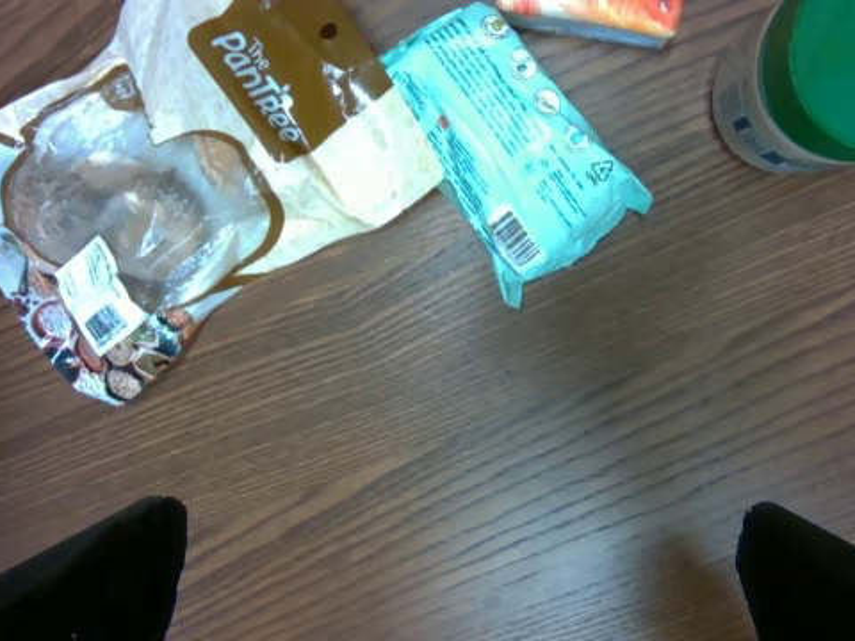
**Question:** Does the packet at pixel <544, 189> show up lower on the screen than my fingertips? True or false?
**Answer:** False

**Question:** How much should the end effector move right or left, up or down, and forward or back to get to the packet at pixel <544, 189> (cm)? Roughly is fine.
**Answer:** Right 3 centimeters, then up 2 centimeters, then forward 18 centimeters

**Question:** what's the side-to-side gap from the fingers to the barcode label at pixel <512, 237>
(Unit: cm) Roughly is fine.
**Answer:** Right 2 centimeters

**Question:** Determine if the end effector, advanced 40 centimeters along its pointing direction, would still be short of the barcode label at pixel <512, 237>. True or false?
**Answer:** False

